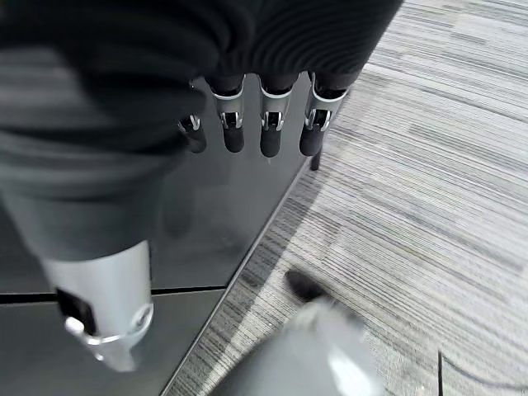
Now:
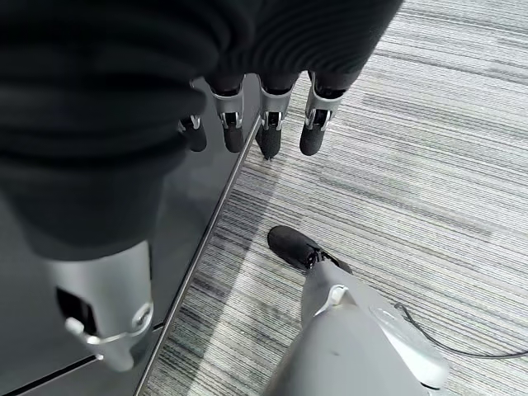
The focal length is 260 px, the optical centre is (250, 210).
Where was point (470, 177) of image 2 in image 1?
[506, 213]
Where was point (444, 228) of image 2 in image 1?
[477, 256]
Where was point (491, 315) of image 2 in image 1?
[516, 347]
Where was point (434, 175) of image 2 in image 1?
[471, 206]
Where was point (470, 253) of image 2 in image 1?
[501, 284]
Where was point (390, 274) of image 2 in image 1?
[421, 292]
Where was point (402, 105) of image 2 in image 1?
[446, 138]
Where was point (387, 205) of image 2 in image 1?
[424, 228]
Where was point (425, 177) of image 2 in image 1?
[463, 207]
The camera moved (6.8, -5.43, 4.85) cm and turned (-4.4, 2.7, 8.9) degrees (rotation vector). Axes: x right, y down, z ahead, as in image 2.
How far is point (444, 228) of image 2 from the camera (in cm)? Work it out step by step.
Match in image 1: (477, 256)
Lens distortion: small
Corrected for the turn = (477, 256) rotated by (4.4, -2.7, -8.9) degrees = (458, 201)
Disparity in y = 201 - 228 = -27 px
Pixels from centre = 201 - 210 = -9 px
Depth = (focal length × move down - pixels from centre × move ahead) / disparity = (260 × (-5.43) - (-9) × 4.85) / (-27) = (-1411.8 - (-43.65)) / (-27) = -1368.15 / (-27) = 50.7 cm
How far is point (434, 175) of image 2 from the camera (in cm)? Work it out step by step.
Match in image 1: (471, 206)
Lens distortion: small
Corrected for the turn = (471, 206) rotated by (4.4, -2.7, -8.9) degrees = (448, 154)
Disparity in y = 154 - 175 = -21 px
Pixels from centre = 154 - 210 = -56 px
Depth = (focal length × move down - pixels from centre × move ahead) / disparity = (260 × (-5.43) - (-56) × 4.85) / (-21) = (-1411.8 - (-271.6)) / (-21) = -1140.2 / (-21) = 54.3 cm
